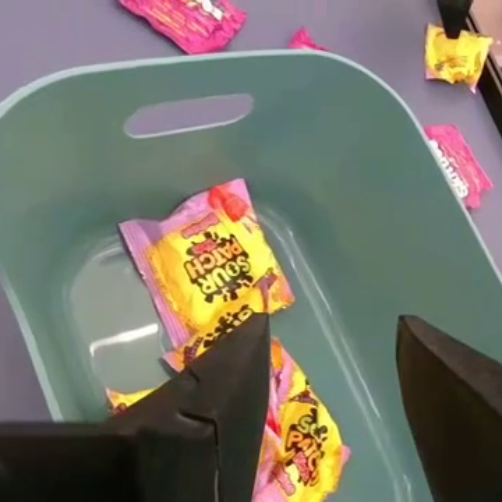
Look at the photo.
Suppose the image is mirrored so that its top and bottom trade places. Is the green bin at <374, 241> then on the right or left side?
Right

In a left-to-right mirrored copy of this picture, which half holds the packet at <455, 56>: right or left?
Left

